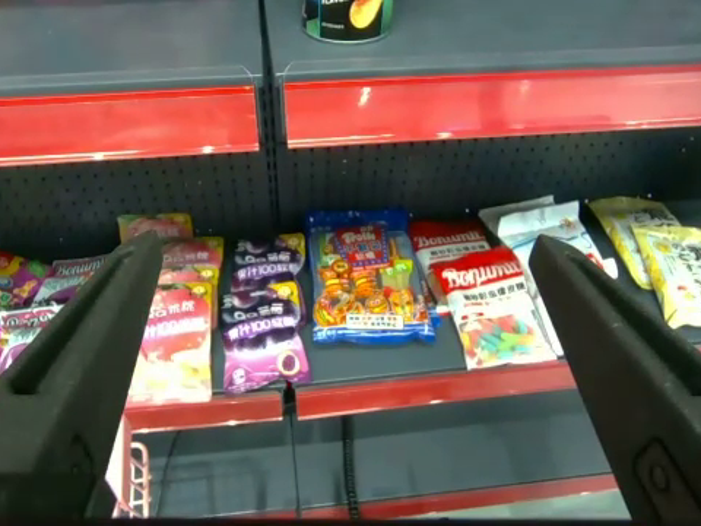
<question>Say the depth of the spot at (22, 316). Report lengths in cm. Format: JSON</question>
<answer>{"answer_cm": 61.8}</answer>
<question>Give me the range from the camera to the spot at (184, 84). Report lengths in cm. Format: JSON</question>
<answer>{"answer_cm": 28.7}</answer>
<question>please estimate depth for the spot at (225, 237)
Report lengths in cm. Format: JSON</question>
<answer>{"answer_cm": 76.7}</answer>
